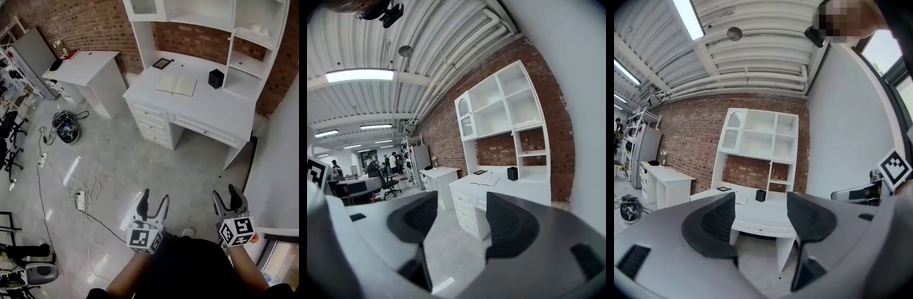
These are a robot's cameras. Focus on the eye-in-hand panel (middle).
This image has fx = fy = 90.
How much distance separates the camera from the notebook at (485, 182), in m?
0.913
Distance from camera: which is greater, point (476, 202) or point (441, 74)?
point (441, 74)
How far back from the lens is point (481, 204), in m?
0.696
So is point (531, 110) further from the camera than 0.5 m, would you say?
yes
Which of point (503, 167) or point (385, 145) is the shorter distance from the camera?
point (503, 167)
